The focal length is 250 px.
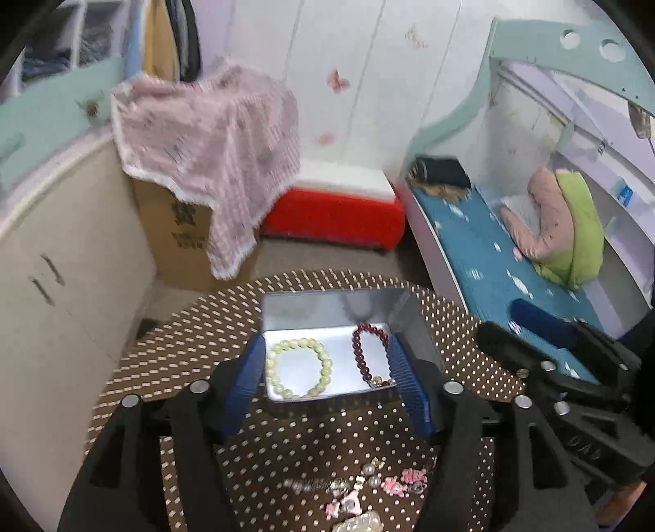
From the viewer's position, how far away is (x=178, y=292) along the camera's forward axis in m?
1.078

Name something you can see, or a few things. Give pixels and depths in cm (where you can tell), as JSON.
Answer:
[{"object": "open silver tin box", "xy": [414, 327], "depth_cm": 23.3}, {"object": "pale green bead bracelet", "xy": [297, 368]}, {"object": "pink checked cloth", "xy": [212, 146], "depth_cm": 58.8}, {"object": "dark red bead bracelet", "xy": [367, 352]}, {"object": "blue sheet", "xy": [499, 265], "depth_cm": 95.4}]

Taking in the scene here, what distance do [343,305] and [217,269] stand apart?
2.107ft

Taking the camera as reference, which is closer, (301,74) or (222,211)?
(222,211)

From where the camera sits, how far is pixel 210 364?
0.223 meters

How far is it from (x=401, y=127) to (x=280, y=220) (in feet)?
2.928

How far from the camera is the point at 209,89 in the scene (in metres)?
0.845

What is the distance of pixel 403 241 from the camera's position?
163.6 centimetres

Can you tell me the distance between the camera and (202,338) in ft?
0.790

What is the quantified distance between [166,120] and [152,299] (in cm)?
83.9

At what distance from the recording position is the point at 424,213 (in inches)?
45.61

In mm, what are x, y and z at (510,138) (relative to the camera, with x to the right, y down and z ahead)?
(1226, -916, 1189)

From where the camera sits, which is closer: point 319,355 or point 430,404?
point 430,404

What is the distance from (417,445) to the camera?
197 mm

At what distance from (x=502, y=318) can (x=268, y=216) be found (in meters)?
1.156

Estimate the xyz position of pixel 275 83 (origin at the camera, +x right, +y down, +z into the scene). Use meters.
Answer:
(-0.235, -0.850, 0.875)

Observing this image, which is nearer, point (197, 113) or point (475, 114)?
point (197, 113)

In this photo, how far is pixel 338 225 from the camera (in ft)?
4.372
